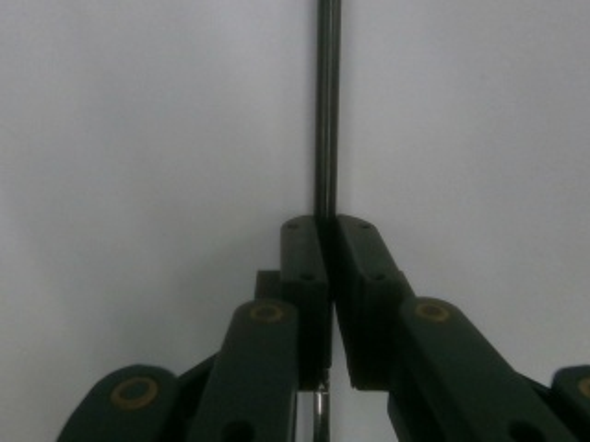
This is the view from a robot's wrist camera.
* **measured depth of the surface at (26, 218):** 0.111m
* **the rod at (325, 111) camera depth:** 0.106m
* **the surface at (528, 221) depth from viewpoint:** 0.117m
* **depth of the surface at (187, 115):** 0.108m
